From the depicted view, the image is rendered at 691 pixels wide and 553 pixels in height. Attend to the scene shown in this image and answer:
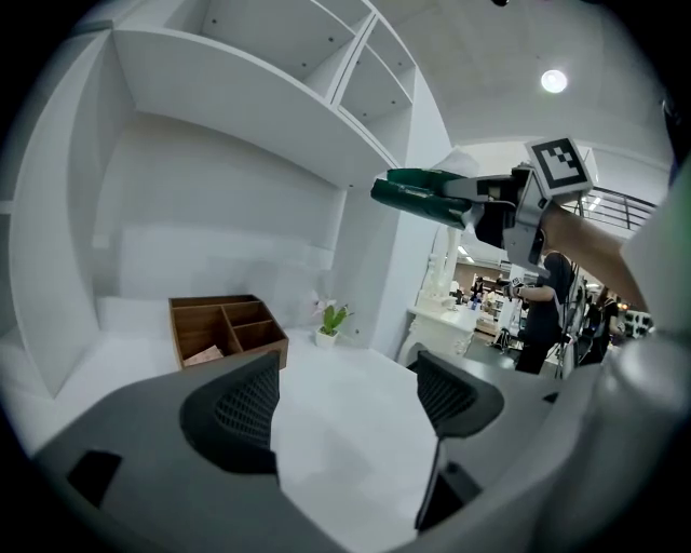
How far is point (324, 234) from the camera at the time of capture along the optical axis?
1.838 feet

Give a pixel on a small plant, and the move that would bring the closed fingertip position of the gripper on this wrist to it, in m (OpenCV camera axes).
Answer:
[333,319], offset (-0.045, 0.063, 0.319)

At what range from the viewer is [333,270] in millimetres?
596

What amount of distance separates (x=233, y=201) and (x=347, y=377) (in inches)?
19.59

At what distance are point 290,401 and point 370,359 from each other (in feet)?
0.810

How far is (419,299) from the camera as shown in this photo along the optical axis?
1.203 m

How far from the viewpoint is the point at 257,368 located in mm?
63

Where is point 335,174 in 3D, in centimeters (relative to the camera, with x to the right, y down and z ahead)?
(-3.7, -31.6, 45.8)

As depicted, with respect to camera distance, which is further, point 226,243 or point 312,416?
point 226,243

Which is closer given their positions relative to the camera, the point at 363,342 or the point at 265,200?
the point at 265,200

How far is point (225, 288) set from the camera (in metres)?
0.362

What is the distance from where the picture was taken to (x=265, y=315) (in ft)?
1.110

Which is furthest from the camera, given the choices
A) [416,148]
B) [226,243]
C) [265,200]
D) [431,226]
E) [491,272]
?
[491,272]

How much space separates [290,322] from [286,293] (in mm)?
99

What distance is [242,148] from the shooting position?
1.024 feet

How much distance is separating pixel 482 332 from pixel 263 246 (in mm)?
1685

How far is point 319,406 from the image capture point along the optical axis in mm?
229

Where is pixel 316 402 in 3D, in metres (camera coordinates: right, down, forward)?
(-0.052, 0.218, 0.238)
